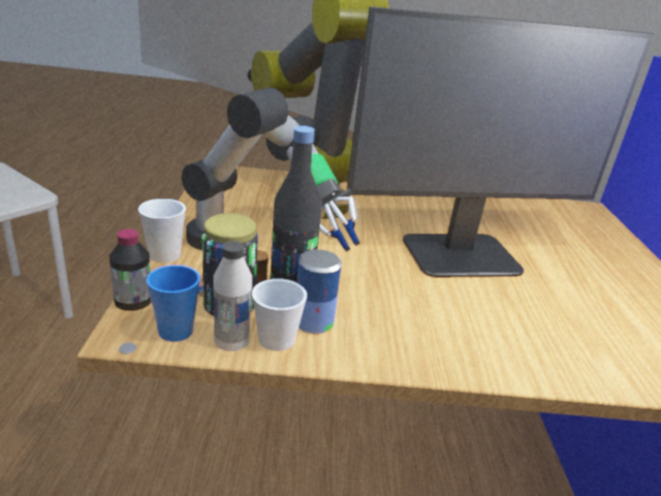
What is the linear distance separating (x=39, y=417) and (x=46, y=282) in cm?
72.2

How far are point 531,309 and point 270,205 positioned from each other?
2.020 ft

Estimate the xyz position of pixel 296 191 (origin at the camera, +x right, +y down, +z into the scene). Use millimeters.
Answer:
(-50, -85, 820)

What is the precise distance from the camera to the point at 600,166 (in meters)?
1.09

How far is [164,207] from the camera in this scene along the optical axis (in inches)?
40.12

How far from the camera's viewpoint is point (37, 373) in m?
1.69

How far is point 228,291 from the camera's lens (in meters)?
0.76

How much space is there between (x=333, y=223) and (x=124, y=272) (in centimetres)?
34.3

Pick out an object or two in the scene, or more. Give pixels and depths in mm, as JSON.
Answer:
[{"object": "monitor", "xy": [485, 120], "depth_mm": 999}, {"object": "cup", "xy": [174, 304], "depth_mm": 773}, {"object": "bottle", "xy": [295, 211], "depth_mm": 823}]

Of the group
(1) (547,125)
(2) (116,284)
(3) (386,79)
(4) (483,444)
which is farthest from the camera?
(4) (483,444)

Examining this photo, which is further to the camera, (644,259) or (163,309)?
(644,259)

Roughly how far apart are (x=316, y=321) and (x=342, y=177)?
46.4 centimetres

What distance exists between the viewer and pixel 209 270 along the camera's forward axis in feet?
2.73

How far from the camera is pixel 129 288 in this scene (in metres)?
0.85

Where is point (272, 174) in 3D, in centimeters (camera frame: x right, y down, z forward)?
(-15.4, -19.5, 144.3)

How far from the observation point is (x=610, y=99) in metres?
1.02

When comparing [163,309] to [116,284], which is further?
[116,284]

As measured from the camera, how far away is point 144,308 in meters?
0.88
